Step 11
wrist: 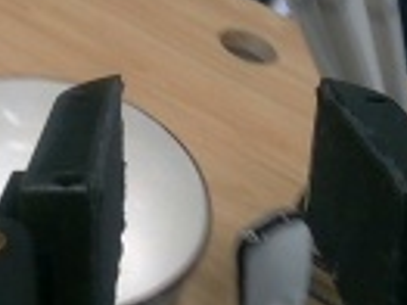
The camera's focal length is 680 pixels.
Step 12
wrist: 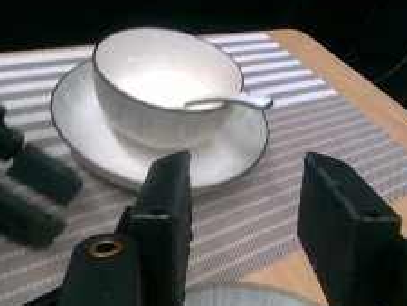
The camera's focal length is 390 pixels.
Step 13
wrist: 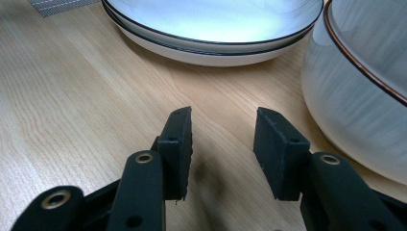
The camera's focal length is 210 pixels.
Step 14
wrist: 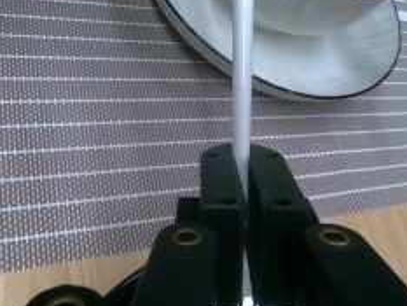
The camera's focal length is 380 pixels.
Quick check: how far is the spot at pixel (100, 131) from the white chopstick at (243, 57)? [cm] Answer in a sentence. The segment joining the spot at pixel (100, 131) and the white chopstick at (243, 57) has a length of 10.7 cm.
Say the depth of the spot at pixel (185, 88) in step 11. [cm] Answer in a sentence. The range from the camera to the spot at pixel (185, 88) in step 11 is 46.5 cm.
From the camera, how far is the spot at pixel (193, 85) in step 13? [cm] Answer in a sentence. The camera's distance to the spot at pixel (193, 85) in step 13 comes out to 15.2 cm.
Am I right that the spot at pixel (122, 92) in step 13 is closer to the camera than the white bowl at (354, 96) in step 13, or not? no
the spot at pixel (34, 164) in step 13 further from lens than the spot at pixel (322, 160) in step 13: yes
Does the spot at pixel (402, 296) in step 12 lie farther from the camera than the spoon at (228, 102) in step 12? no
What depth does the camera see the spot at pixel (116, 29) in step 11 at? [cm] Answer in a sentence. From the look of it, the spot at pixel (116, 29) in step 11 is 49.5 cm from the camera.
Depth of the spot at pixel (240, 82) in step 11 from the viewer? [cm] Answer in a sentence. Measured from the camera, the spot at pixel (240, 82) in step 11 is 49.5 cm away.
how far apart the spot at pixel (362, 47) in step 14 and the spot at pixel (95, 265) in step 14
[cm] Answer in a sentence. The distance separating the spot at pixel (362, 47) in step 14 and the spot at pixel (95, 265) in step 14 is roughly 21.7 cm.
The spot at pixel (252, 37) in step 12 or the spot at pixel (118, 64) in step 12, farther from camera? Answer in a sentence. Of the spot at pixel (252, 37) in step 12 and the spot at pixel (118, 64) in step 12, the more distant from the viewpoint is the spot at pixel (252, 37) in step 12.
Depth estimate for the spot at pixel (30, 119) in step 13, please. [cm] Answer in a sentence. In camera coordinates, the spot at pixel (30, 119) in step 13 has a depth of 12.5 cm.
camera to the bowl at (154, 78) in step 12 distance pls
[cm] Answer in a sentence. Relative to the camera, the bowl at (154, 78) in step 12 sits at a depth of 33.8 cm.
